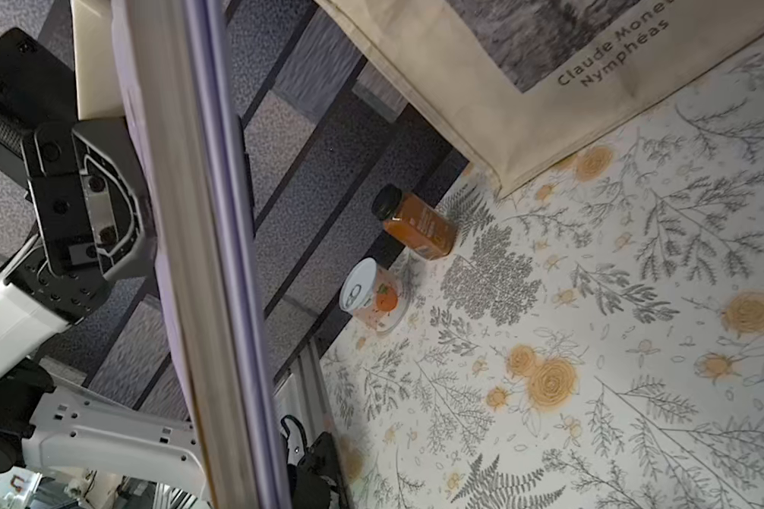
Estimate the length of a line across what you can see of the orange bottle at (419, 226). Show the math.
Real span ≈ 11.4 cm
Edges: (376, 195), (451, 249)
Span in pixels = √((451 − 376)² + (249 − 195)²) = 92 px
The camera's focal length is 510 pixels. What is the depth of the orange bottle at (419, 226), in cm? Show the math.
Depth = focal length × real span / span in pixels = 510 × 11.4 / 92 = 63.2 cm
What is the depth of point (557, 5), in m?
0.46
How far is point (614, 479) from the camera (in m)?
0.35
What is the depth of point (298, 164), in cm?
74.0
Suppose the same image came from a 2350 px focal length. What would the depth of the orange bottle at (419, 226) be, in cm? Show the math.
Depth = focal length × real span / span in pixels = 2350 × 11.4 / 92 = 291.2 cm
